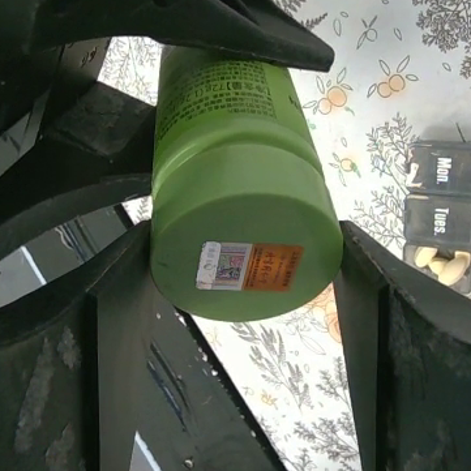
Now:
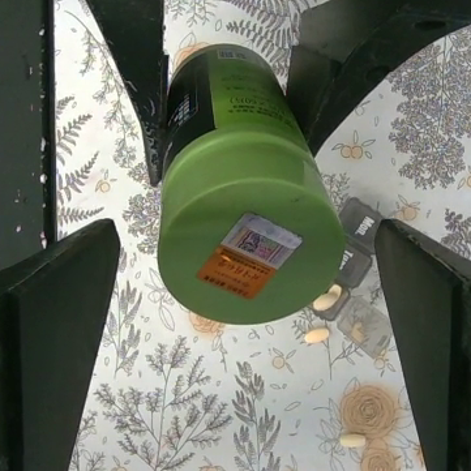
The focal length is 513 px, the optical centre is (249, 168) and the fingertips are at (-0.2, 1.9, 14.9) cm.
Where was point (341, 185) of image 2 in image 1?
[401, 130]
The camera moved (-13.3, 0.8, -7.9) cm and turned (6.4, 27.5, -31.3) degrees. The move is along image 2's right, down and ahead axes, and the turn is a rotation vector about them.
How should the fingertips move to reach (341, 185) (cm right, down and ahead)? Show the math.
In image 1: (401, 130)
Lens distortion: small
With the camera's turn undone = (401, 130) rotated by (-6.4, -27.5, 31.3) degrees = (143, 203)
Disparity in x = 143 - 341 = -198 px
Pixels from centre = 143 - 249 = -106 px
Depth = (focal length * move right - pixels from centre * move ahead) / disparity = (513 * (-13.3) - (-106) * (-7.9)) / (-198) = (-6822.9 - 837.4) / (-198) = -7660.3 / (-198) = 38.7 cm
Right of the camera = (x - centre x) * depth / focal length = (341 - 249) * 38.7 / 513 = 6.9 cm
Down from the camera = (y - centre y) * depth / focal length = (185 - 168) * 38.7 / 513 = 1.3 cm
From the fingertips = (right, down, depth) - fingertips = (6.9, 1.3, 38.7) - (-0.2, 1.9, 14.9) = (7.1, -0.6, 23.8) cm
Between the fingers? no
